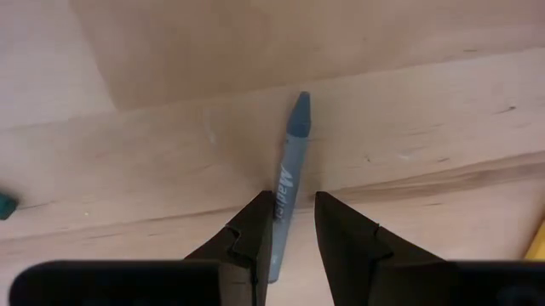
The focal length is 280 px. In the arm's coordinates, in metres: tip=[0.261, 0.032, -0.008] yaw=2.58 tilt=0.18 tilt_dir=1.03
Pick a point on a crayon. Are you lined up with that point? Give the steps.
Crayon: pixel (289, 173)
Spot straight below the gripper: (296, 201)
Error right in the image: about -0.004 m
Error up in the image: about 0.014 m
Image right, in the arm's axes = (cos(yaw), sin(yaw)) = (cos(2.58), sin(2.58)) = (-0.846, 0.533)
Image up, in the arm's axes = (-sin(yaw), cos(yaw)) = (-0.533, -0.846)
Move = error right * image right + error up * image up = -0.004 * (-0.846, 0.533) + 0.014 * (-0.533, -0.846) = (-0.004, -0.014) m
New position = tip + move = (0.261, 0.032) + (-0.004, -0.014) = (0.257, 0.018) m
Distance to move = sqrt((-0.004)^2 + (-0.014)^2) = 0.015 m
Lined up (within 0.02 m)? 0.015 < 0.02, so yes
